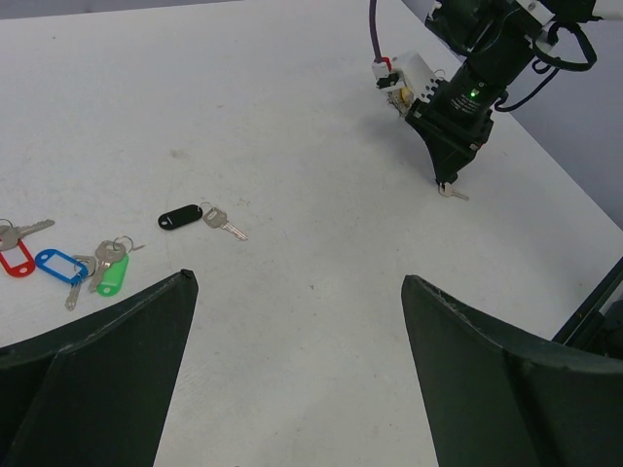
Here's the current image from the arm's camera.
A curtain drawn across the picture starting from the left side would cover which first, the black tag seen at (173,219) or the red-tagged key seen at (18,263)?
the red-tagged key
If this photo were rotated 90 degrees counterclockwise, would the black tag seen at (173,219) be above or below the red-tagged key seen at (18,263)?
above
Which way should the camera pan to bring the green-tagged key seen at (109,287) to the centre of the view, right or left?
left
